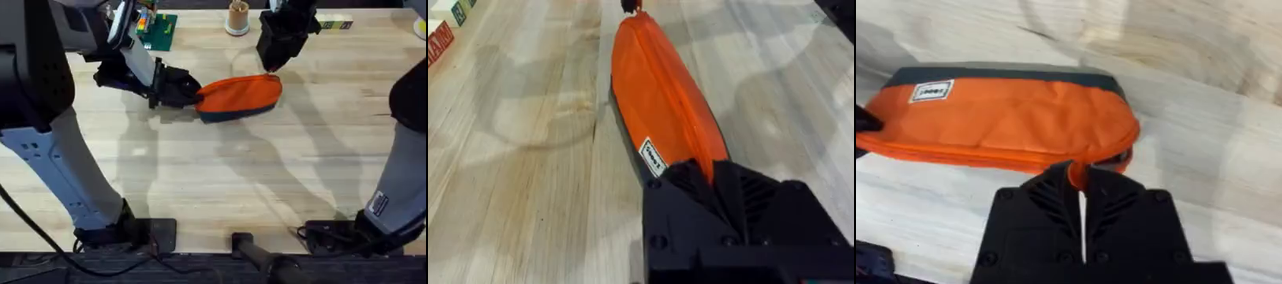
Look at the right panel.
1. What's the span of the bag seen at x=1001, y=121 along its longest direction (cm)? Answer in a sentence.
Judging from the image, the bag seen at x=1001, y=121 is about 22.7 cm long.
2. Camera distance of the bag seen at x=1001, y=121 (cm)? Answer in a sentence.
The bag seen at x=1001, y=121 has a depth from the camera of 23.5 cm.
